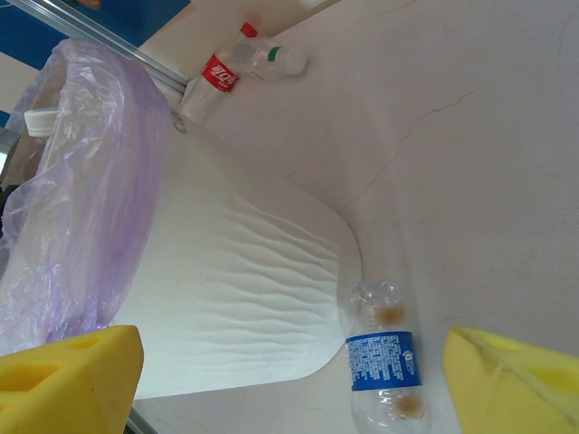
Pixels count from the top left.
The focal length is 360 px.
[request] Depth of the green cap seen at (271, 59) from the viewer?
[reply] 544 mm
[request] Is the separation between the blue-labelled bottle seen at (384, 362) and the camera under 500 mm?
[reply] yes
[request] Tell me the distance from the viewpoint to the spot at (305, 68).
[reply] 556 mm
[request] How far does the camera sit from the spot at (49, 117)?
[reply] 249 mm
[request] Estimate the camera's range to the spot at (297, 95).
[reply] 549 mm
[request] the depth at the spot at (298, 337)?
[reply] 312 mm
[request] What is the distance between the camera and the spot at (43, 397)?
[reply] 60 mm
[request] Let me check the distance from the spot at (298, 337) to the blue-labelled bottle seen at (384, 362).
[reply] 75 mm
